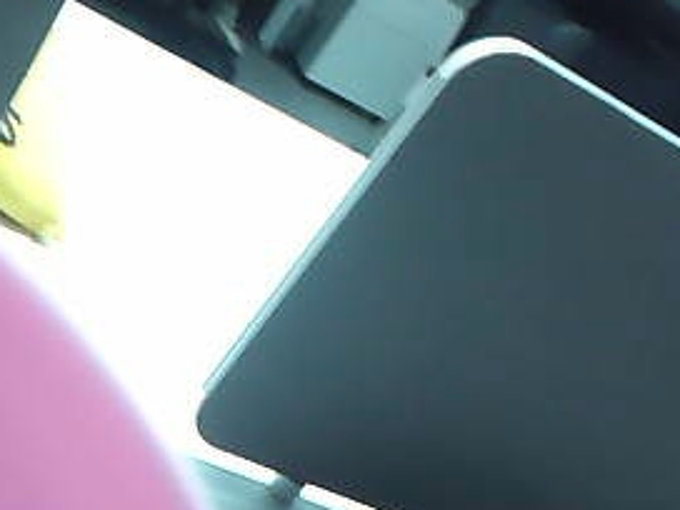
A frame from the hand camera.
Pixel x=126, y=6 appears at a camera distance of 303.1 centimeters.
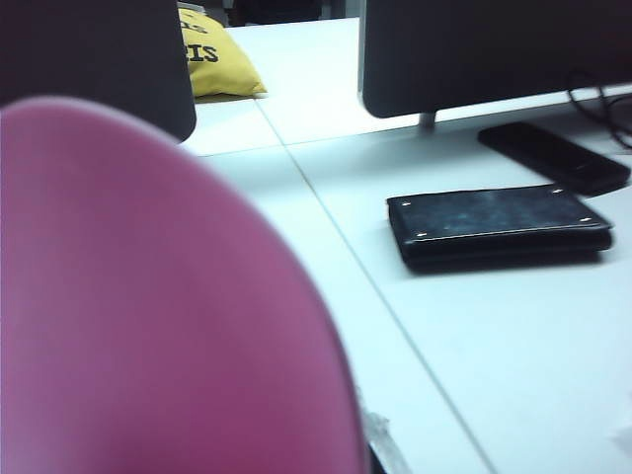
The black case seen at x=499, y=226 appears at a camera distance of 36.3 centimeters.
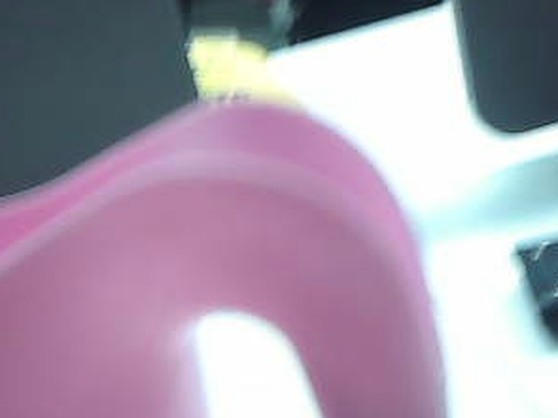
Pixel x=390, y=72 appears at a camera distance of 109.4 centimeters.
